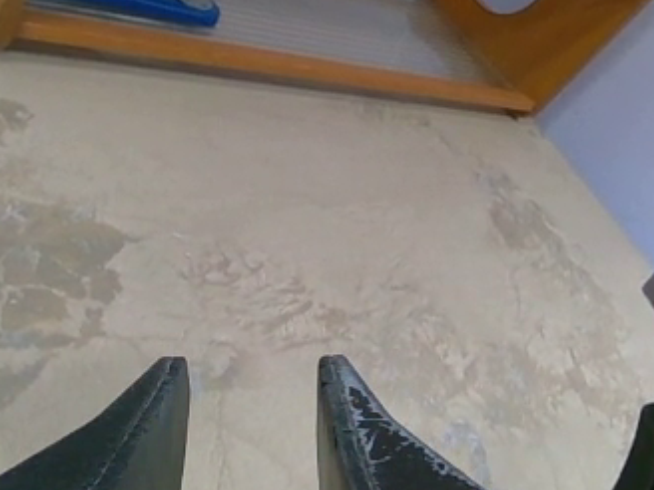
**What's the distance to point (369, 291) from the camera position?**
That's 44.8 centimeters.

**What's the distance to point (503, 357) from the camera position?**
That's 48.1 centimeters.

**What's the distance to point (128, 130) from the camera position?**
That's 42.0 centimeters.

**What's the distance to point (196, 164) from the camera position?**
That's 43.3 centimeters.

**What's the distance to point (537, 32) from the camera position?**
That's 69.5 centimeters.

**What's the distance to point (278, 122) from the camera position?**
That's 50.4 centimeters.

